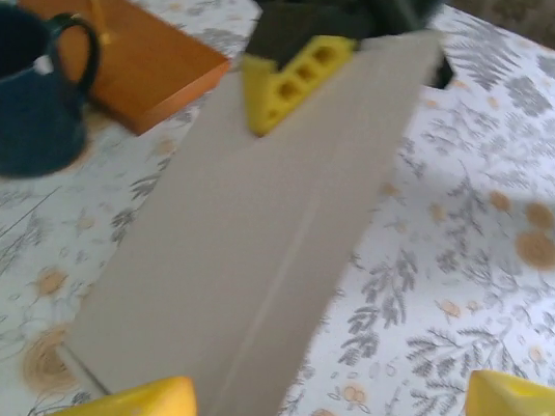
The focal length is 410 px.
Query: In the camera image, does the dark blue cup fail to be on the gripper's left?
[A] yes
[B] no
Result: B
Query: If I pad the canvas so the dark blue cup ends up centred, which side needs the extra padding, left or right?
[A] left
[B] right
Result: A
